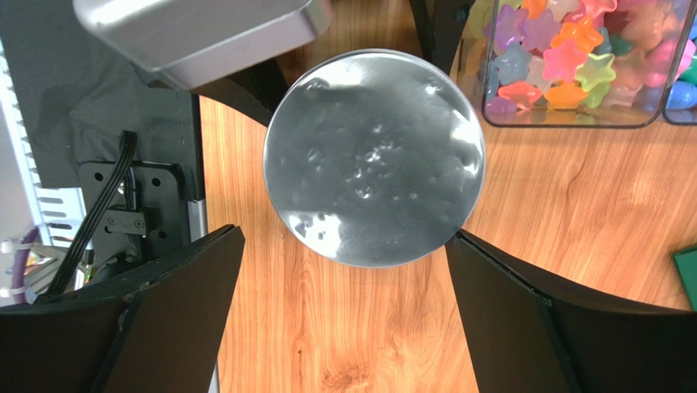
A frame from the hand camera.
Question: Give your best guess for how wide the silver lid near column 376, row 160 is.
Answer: about 0.082 m

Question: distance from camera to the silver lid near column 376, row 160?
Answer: about 0.132 m

